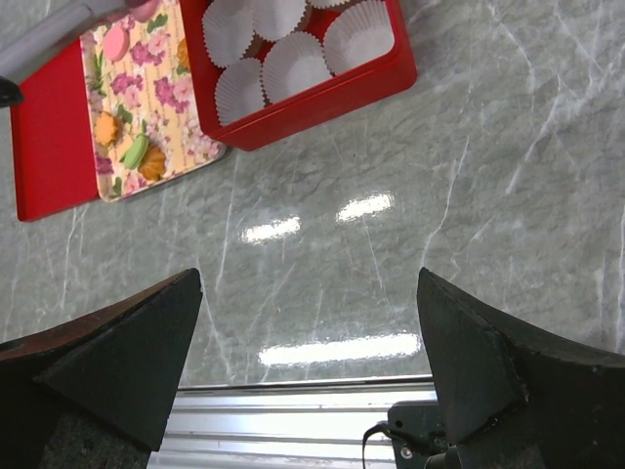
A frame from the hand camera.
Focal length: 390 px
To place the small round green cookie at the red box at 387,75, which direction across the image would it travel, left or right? Right
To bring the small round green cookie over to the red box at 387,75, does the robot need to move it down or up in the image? Up
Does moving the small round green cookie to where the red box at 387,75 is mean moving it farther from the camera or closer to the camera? Closer
